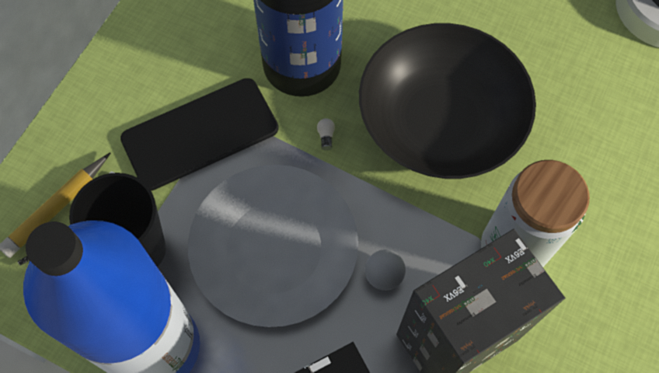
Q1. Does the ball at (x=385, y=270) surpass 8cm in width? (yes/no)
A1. no

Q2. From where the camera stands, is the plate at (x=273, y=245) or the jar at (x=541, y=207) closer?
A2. jar

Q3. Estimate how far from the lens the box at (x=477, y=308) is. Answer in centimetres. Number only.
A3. 60.9

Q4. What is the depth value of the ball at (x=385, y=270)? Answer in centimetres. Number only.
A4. 75.4

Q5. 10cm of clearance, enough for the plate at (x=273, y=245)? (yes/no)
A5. no

